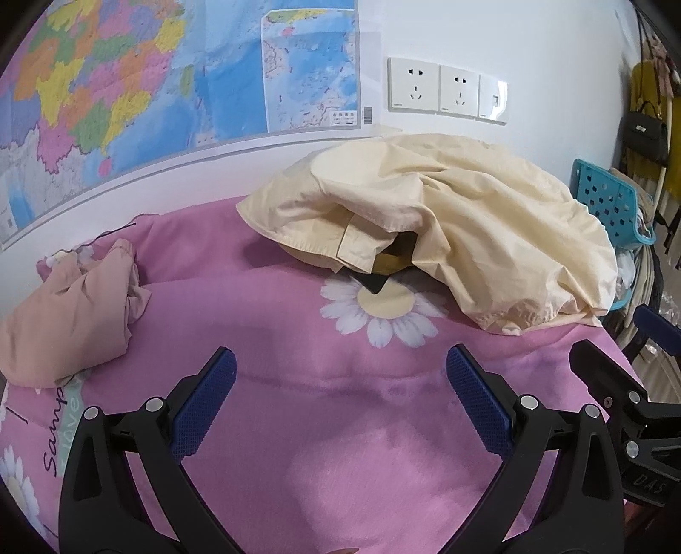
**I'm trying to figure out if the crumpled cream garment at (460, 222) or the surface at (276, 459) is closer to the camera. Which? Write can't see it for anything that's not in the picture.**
the surface at (276, 459)

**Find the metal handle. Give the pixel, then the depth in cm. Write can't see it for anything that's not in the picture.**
can't see it

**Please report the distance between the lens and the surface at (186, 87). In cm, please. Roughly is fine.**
Roughly 24 centimetres.

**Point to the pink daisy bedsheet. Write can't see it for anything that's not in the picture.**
(298, 426)

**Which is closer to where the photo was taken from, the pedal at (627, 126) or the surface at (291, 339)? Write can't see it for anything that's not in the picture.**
can't see it

